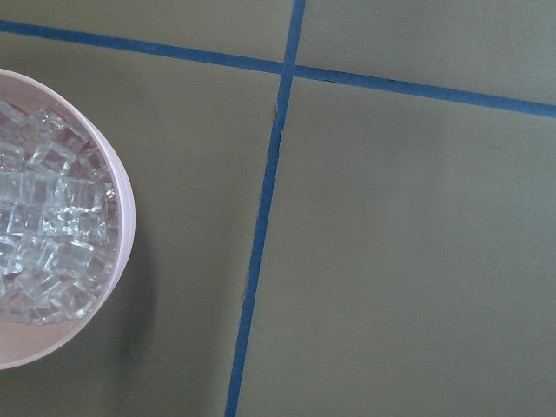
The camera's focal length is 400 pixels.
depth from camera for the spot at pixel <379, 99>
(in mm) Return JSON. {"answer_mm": 345}
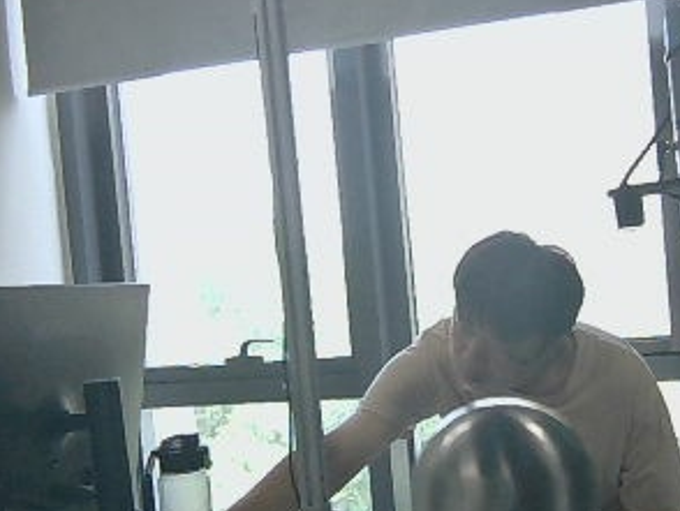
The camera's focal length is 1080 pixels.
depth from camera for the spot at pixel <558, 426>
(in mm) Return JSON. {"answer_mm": 138}
